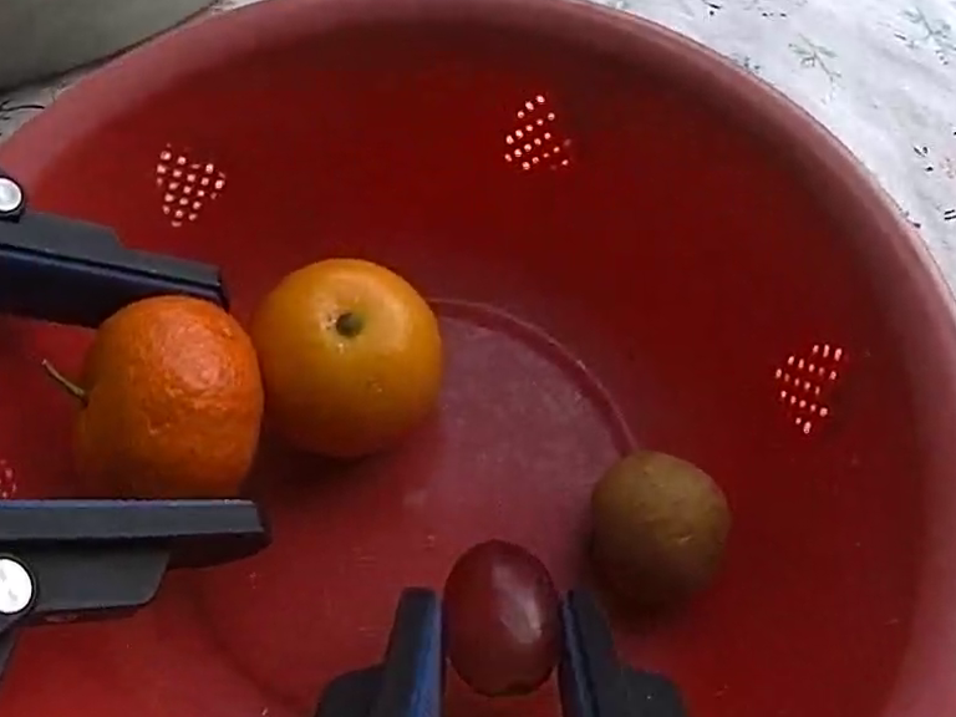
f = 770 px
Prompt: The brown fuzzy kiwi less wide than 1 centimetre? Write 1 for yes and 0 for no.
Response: 0

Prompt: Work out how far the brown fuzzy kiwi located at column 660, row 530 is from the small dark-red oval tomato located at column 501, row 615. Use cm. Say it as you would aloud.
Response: Four centimetres.

